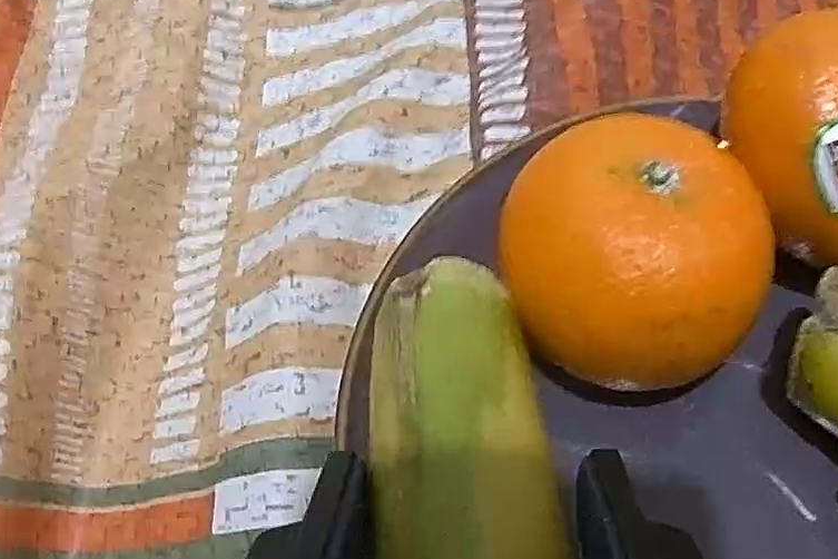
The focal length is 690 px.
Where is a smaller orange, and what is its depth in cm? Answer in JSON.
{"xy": [632, 228], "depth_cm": 13.3}
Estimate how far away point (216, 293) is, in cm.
18.3
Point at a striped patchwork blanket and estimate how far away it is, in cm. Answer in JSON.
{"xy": [138, 92], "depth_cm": 20.3}
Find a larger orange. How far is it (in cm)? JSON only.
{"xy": [837, 108], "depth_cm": 13.4}
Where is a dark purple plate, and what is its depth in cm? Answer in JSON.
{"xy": [719, 460], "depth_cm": 15.0}
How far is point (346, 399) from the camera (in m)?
0.149
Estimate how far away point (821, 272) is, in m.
0.172
